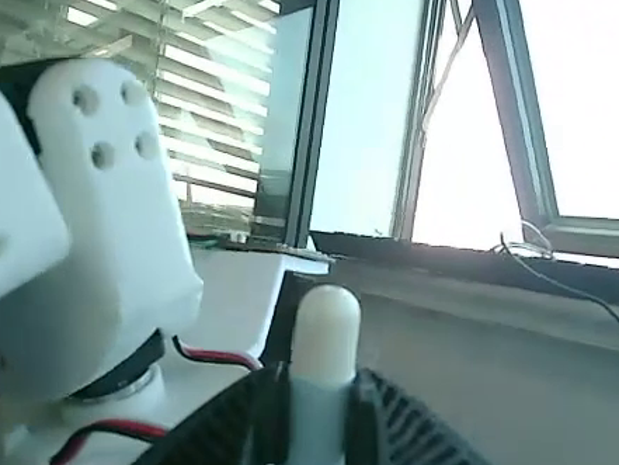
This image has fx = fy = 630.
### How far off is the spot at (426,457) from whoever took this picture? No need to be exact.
About 0.10m.

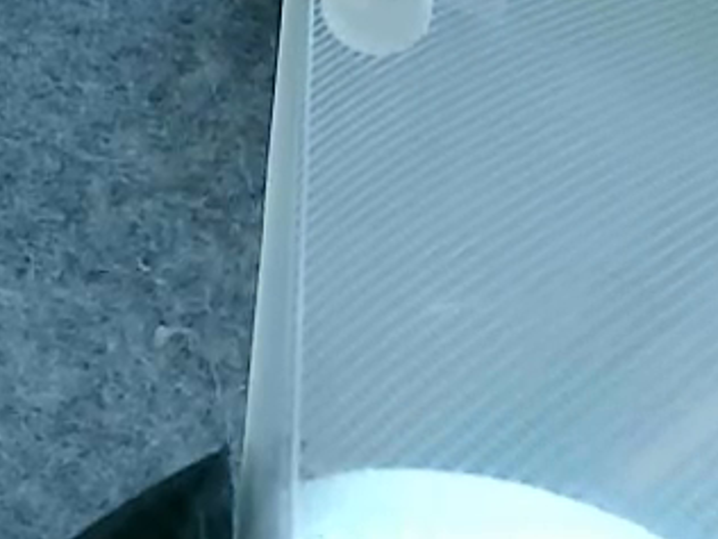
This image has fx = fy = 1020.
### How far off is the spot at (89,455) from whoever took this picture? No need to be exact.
About 0.25m.

